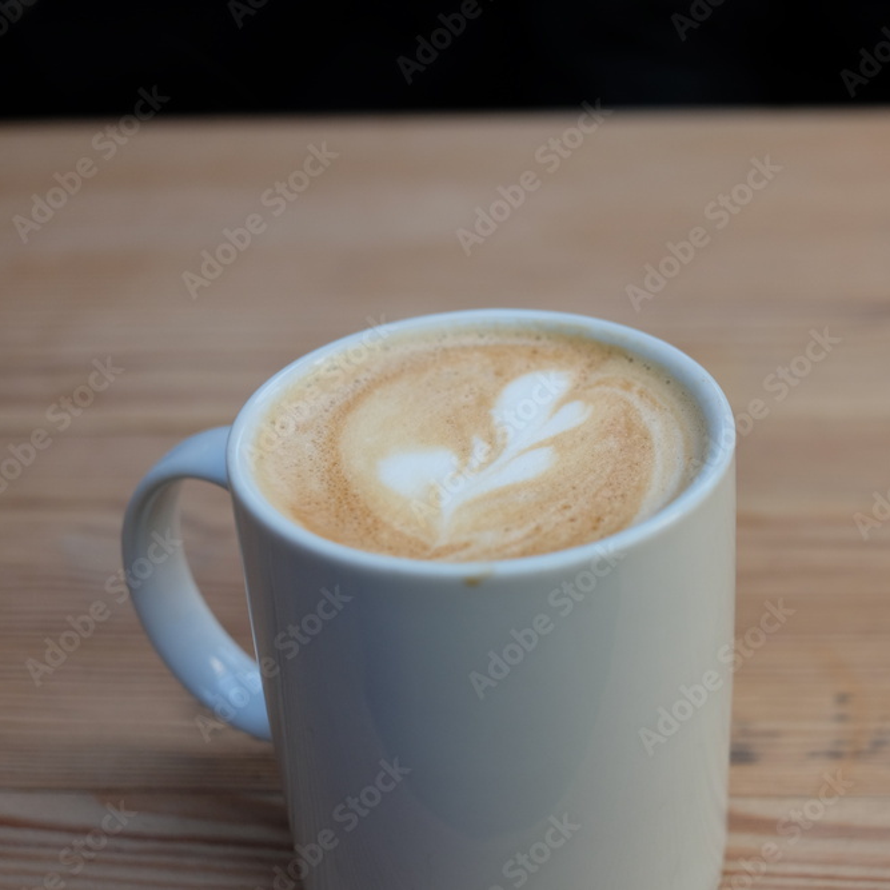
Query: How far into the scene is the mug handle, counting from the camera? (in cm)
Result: Somewhere near 34.5 centimetres.
